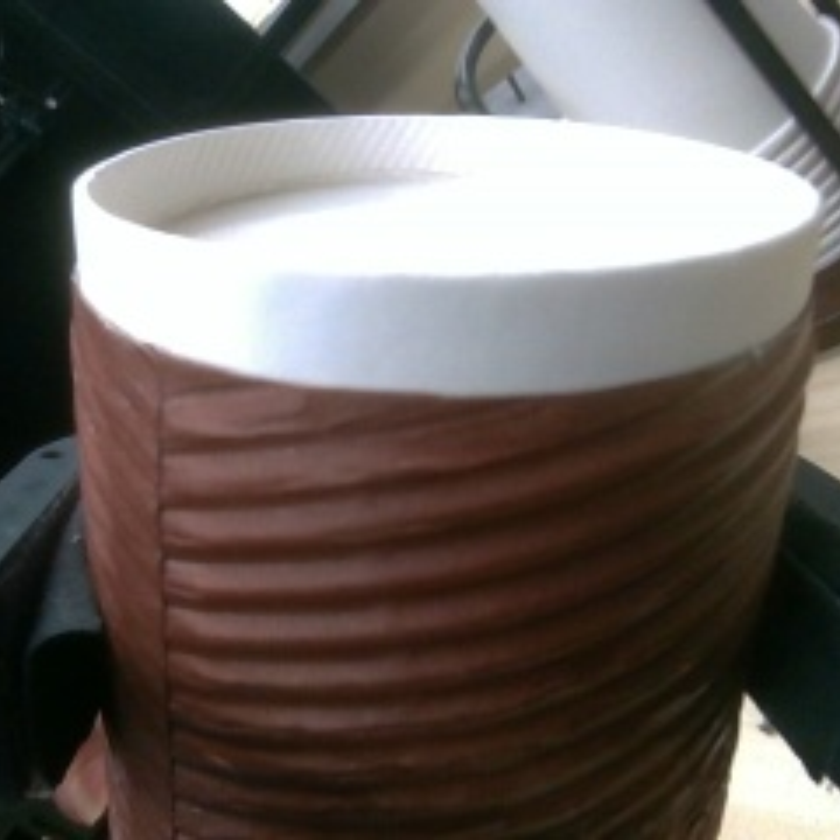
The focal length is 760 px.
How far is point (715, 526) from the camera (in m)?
0.062
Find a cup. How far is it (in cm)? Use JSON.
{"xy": [442, 323], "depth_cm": 4.8}
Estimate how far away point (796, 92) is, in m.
0.192
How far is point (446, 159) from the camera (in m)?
0.095
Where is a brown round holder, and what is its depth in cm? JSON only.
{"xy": [432, 586], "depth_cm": 5.5}
